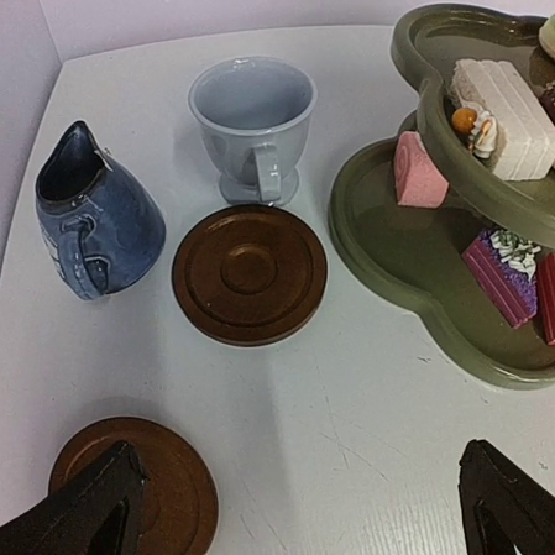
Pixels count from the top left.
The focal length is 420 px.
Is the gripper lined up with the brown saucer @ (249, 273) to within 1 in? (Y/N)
N
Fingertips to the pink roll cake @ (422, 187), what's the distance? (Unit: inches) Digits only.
10.6
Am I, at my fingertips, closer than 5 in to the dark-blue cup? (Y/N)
N
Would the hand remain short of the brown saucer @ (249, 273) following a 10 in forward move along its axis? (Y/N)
N
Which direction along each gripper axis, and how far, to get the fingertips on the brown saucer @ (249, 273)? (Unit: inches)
1.6 to the left, 2.1 down, 7.8 forward
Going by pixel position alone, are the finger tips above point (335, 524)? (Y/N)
Y
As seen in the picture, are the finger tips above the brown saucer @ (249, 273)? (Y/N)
N
